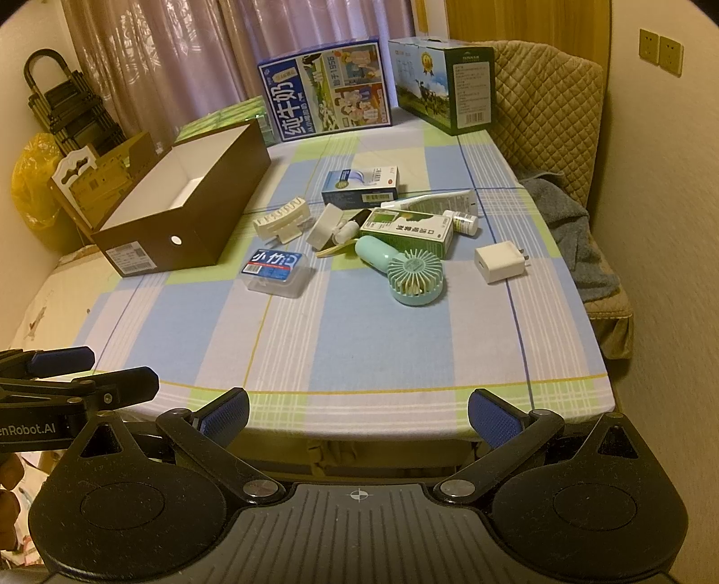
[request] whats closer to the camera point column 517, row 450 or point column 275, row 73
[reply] Point column 517, row 450, by the look of it.
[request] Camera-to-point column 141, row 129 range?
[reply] Around 152.8 cm.
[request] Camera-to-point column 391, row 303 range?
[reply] Maybe 39.4 cm.
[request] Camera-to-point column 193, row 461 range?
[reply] It's 6.3 cm away.
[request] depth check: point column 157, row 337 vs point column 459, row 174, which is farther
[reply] I think point column 459, row 174.
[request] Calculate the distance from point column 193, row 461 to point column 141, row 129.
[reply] Straight line: 227.9 cm.
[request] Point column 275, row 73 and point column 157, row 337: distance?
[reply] That's roughly 62.1 cm.
